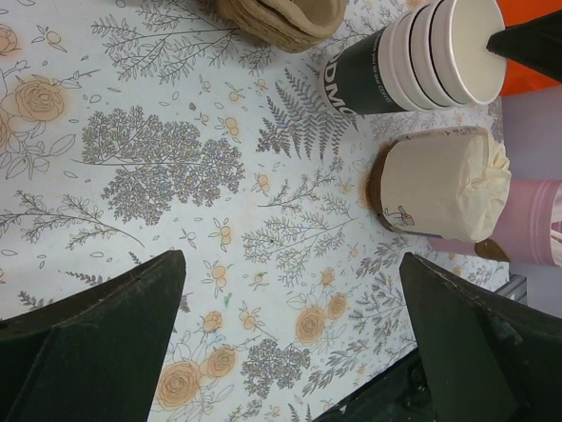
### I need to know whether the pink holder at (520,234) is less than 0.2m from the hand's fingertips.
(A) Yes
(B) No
B

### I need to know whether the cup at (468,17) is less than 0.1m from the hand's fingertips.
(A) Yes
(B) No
B

